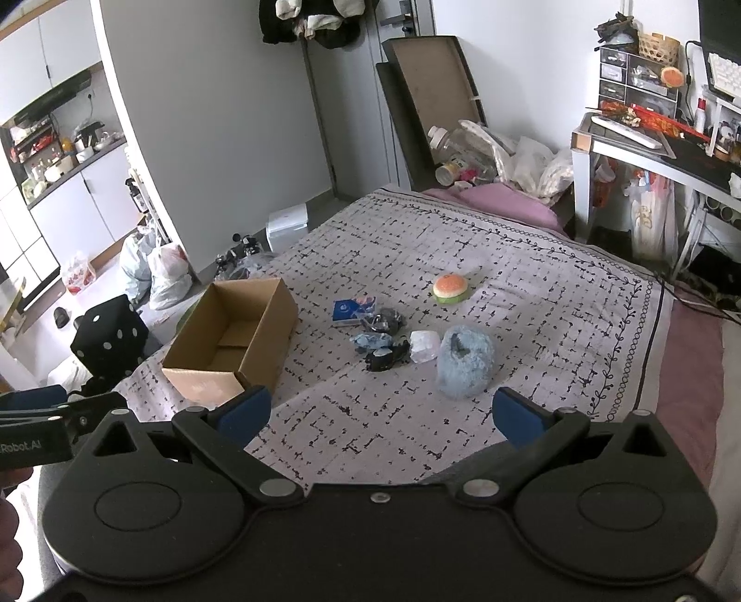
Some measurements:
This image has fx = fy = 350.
Does the plush toy at x=467, y=352 fit in 30 millimetres of space side to side? True or false?
Answer: false
How far is the patterned bedspread from me, looking through this camera, in millimetres? Answer in a sentence.
Answer: In this image, the depth of the patterned bedspread is roughly 471 millimetres.
Estimate the distance between the camera and the plush toy at x=467, y=352. [millimetres] Answer in a sentence.
Answer: The plush toy at x=467, y=352 has a depth from the camera of 416 millimetres.
